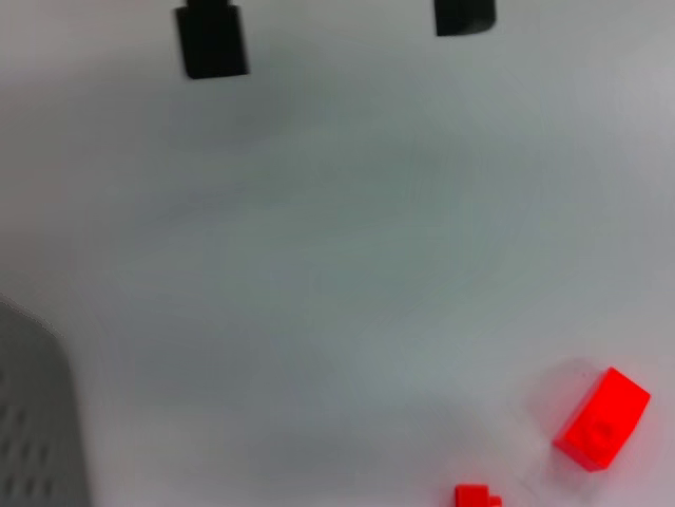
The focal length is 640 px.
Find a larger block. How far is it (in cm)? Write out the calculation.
Location: (601, 417)
Edges: (574, 462), (633, 382)
Span in the image = sqrt((633 - 574)^2 + (462 - 382)^2) = 99 px
Physical span: about 3.2 cm
Distance = focal length * physical span / span in the image = 640 * 3.2 / 99 = 20.7 cm
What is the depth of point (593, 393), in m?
0.211
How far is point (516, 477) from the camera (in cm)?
21.4
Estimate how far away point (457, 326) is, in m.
0.233
